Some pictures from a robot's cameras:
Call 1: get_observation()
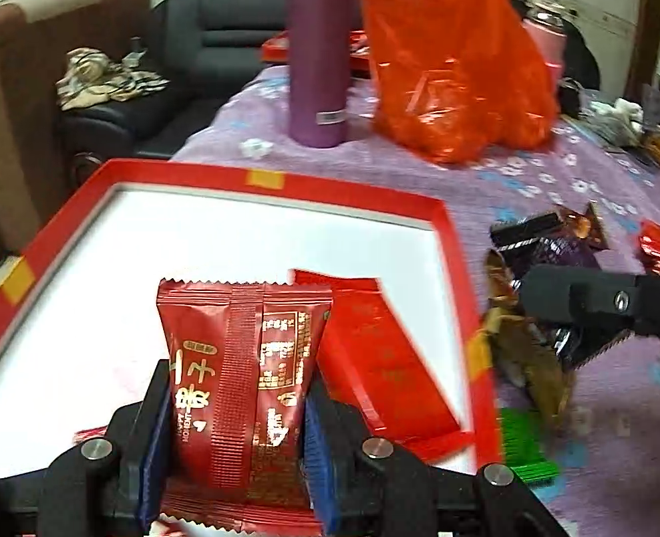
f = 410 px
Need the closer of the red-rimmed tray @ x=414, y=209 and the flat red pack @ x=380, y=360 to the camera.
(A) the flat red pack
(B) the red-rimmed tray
A
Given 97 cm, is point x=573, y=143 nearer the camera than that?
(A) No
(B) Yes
B
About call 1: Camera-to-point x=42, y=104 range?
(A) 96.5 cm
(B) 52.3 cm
A
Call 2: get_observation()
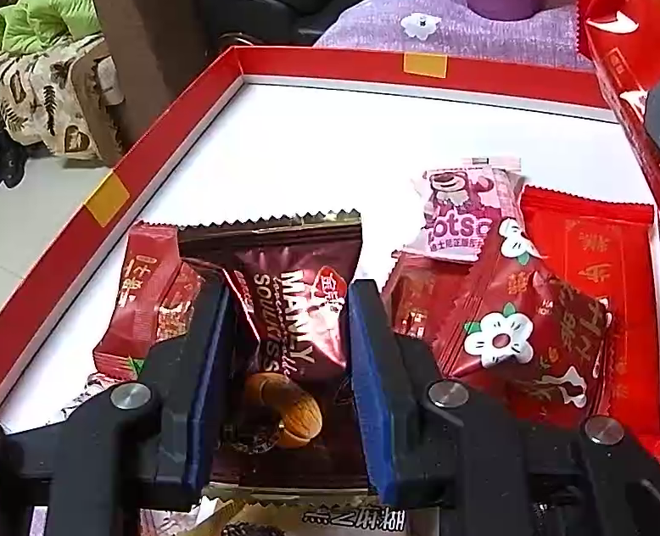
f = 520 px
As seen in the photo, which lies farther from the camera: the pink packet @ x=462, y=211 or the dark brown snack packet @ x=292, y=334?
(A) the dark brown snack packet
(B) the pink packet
B
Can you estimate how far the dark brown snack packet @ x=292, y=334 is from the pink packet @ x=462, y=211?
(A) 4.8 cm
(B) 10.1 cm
B
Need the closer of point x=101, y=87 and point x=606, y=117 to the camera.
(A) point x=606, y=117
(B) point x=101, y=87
A
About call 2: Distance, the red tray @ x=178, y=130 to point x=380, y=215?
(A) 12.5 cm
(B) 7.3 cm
A
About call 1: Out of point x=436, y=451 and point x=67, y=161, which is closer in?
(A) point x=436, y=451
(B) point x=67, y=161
A
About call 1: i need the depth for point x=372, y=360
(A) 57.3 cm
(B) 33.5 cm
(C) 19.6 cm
C
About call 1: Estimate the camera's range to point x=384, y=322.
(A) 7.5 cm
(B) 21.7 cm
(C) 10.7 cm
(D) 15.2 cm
B
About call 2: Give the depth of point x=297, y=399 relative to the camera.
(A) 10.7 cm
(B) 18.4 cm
A
